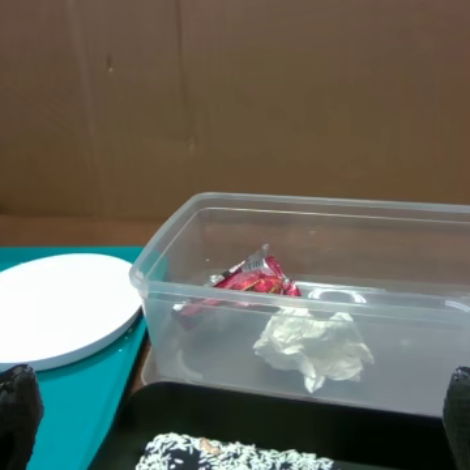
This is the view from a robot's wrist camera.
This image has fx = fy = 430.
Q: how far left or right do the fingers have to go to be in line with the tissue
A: For the tissue: 48 millimeters to the right.
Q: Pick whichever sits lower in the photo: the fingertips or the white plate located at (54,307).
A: In the photo, the fingertips appear lower than the white plate located at (54,307).
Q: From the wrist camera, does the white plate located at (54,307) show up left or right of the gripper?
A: Left, judging by the image.
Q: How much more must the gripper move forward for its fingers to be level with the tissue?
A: 166 millimeters ahead.
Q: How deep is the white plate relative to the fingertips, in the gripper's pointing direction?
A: Approximately 289 millimeters.
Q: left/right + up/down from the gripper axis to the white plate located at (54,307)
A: Shift 193 millimeters to the left and 178 millimeters down.
